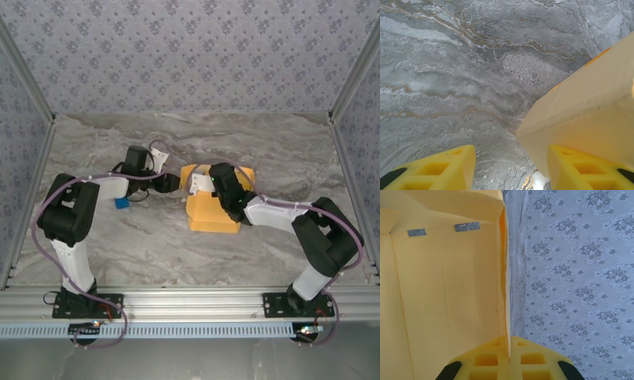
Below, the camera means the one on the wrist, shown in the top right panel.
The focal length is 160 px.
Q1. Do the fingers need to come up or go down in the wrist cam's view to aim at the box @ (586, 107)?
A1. up

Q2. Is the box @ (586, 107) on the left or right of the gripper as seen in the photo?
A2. right

